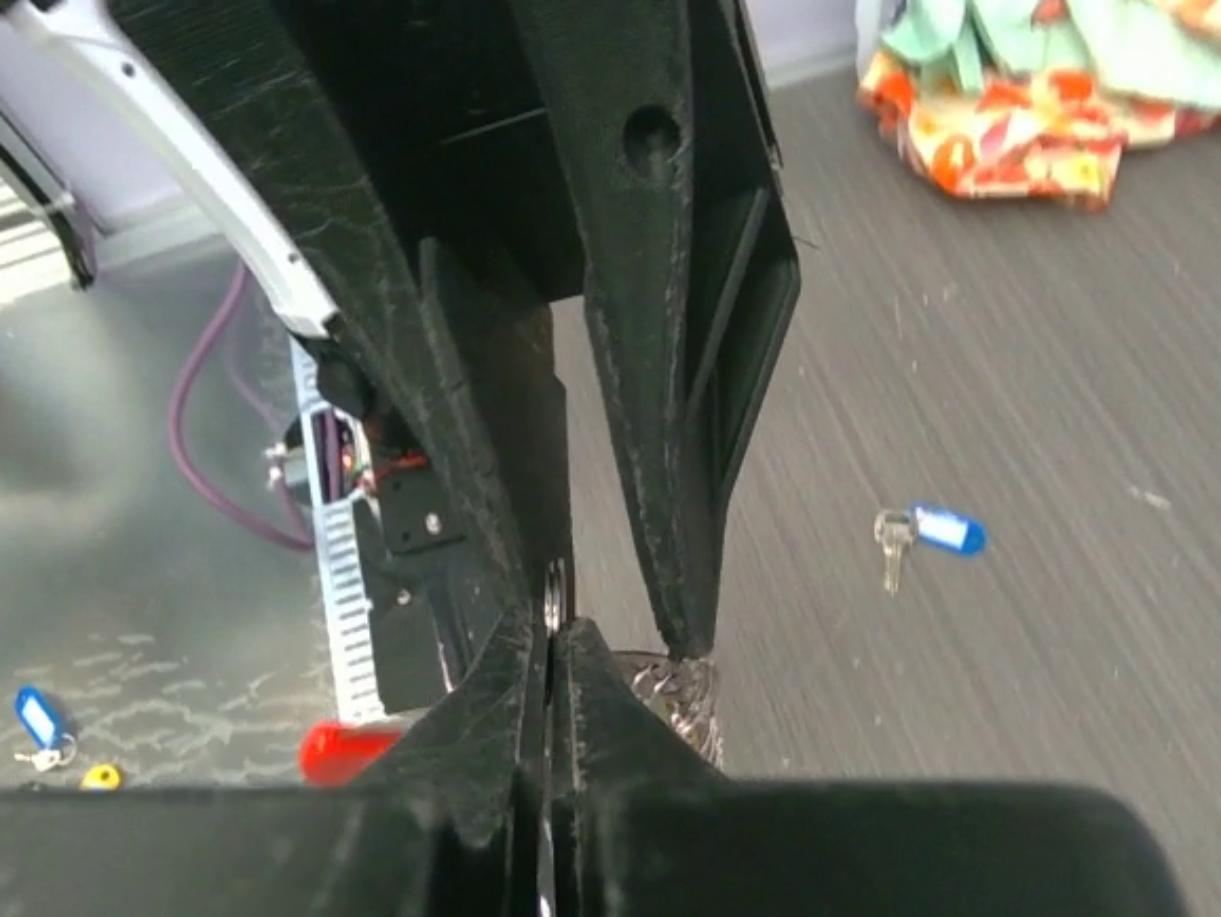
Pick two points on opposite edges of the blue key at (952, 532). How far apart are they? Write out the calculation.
Physical span ≈ 4.2 cm
Edges: (915, 519), (985, 544)
Span in pixels = √((985 - 915)² + (544 - 519)²) = 74 px
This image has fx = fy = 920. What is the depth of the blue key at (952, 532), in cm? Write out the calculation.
Distance from the camera = focal length × physical span / span in pixels = 920 × 4.2 / 74 = 52.2 cm
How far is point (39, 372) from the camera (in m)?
0.730
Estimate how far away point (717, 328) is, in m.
0.153
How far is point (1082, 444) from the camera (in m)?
0.558
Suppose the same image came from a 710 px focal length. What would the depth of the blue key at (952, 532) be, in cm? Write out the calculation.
Distance from the camera = focal length × physical span / span in pixels = 710 × 4.2 / 74 = 40.3 cm
